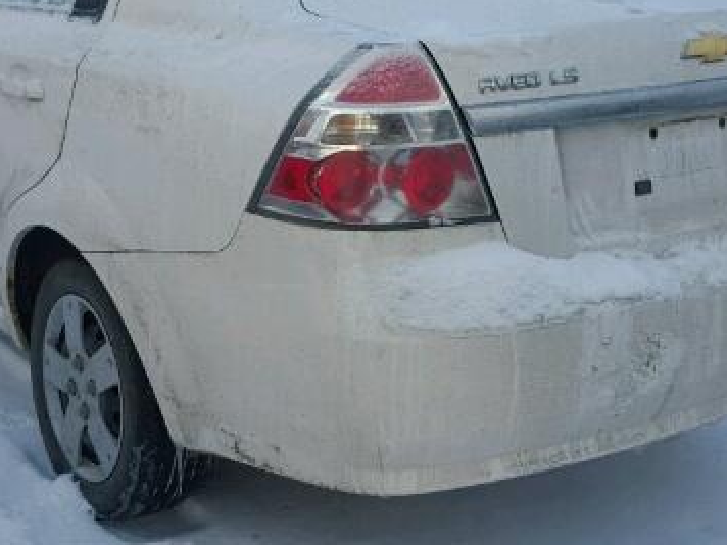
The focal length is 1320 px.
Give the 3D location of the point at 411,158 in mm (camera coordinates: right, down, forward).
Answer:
(87, -207, 2388)

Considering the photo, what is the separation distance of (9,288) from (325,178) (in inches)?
51.2

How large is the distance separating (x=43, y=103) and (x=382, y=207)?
1076 millimetres

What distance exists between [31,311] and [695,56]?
1.78 meters

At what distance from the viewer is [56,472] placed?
10.9 ft

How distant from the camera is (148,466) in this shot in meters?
2.98

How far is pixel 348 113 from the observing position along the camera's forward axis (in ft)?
7.82

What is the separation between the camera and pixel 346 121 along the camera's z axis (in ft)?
7.83

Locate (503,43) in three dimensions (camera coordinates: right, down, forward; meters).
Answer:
(0.26, -0.43, 2.47)

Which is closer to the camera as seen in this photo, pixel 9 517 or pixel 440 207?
pixel 440 207

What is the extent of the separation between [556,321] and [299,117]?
0.61 m

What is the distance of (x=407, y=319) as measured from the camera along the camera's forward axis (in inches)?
93.3

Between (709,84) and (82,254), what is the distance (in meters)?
1.39

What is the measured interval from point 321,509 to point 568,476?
651 millimetres

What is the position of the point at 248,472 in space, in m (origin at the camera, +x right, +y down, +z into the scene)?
(-0.30, 0.51, 3.44)

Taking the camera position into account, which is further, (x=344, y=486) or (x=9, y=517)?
(x=9, y=517)

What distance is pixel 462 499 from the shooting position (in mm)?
3299

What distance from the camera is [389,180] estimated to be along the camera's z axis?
2.39 metres

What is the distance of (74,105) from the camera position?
9.69 feet

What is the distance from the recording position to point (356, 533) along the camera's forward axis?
3.16m

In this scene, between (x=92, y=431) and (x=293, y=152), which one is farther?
(x=92, y=431)
